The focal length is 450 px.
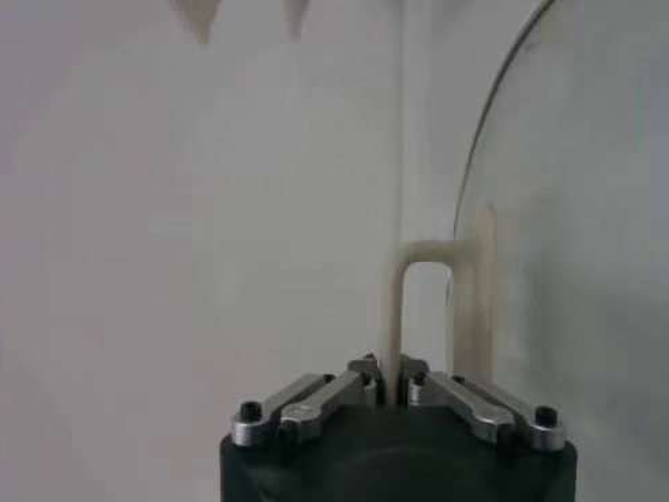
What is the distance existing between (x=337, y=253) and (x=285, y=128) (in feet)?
0.55

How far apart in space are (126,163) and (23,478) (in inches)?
16.37

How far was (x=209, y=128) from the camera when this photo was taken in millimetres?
571

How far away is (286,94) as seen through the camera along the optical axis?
0.57 metres

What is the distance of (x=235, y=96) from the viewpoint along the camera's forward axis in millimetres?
569

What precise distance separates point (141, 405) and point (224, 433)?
11.0 centimetres

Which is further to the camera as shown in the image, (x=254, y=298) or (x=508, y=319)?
(x=254, y=298)

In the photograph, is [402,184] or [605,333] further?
[402,184]

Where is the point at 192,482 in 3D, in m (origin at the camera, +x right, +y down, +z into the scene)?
(-0.182, 0.298, 0.589)

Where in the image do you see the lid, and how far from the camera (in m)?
(639, 244), 0.150 m

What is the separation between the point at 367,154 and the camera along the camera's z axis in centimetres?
57.1

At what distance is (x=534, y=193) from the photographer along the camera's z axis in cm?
22.3

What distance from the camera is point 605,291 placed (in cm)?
16.8

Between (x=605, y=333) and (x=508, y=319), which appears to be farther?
(x=508, y=319)

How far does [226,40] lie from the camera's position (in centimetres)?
56.6

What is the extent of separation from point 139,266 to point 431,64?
418 millimetres

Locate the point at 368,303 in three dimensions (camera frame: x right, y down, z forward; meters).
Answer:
(0.045, 0.068, 0.578)

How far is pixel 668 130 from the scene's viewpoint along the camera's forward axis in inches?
5.40
